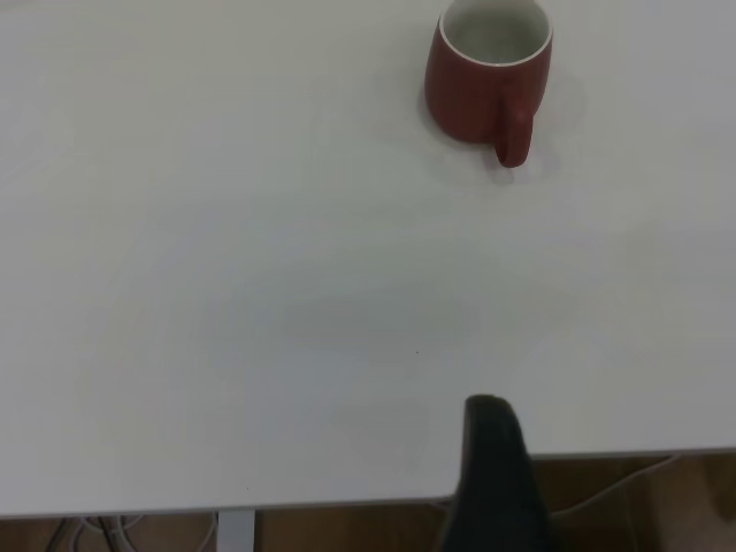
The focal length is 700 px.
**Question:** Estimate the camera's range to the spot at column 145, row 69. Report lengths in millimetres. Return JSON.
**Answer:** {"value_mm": 612}

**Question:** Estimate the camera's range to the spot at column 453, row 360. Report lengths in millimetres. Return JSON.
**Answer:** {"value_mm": 499}

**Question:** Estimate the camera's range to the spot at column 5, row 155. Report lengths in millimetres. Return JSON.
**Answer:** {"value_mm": 579}

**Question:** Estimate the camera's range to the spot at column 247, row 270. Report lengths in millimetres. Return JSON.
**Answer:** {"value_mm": 531}

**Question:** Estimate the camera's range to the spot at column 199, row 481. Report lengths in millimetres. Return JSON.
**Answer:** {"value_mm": 469}

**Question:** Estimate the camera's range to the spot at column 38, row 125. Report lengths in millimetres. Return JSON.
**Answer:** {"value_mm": 590}

